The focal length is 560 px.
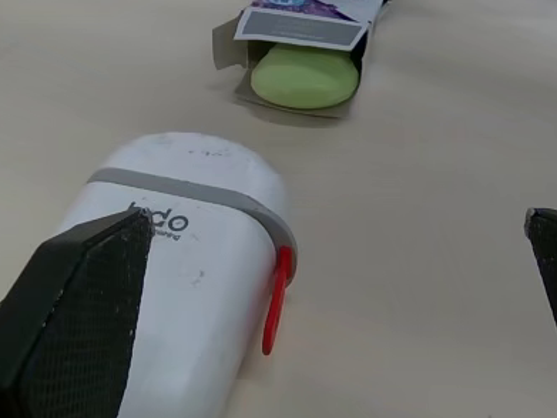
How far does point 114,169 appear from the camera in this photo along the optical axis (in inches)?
7.40

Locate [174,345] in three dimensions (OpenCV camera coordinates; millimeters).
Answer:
(-26, 34, 140)

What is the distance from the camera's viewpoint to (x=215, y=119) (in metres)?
0.274

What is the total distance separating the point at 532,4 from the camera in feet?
1.209

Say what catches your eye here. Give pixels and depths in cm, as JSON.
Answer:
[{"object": "green soap", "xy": [304, 80], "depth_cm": 26.8}]

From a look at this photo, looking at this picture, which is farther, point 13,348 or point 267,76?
point 267,76

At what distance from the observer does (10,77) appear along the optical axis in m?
0.300

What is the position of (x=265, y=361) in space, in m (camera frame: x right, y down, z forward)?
(-0.004, 0.049, 0.178)

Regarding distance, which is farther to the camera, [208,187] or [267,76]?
[267,76]

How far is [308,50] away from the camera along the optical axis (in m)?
0.270

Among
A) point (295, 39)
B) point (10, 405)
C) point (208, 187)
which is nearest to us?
point (10, 405)

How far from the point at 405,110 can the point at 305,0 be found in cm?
7.7

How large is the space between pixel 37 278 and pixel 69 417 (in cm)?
1.7

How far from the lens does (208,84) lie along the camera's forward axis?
0.295m

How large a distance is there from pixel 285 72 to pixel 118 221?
19.3 cm

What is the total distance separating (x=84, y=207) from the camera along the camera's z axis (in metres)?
0.175

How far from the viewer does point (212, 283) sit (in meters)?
0.153

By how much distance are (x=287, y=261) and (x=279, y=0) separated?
16.2cm
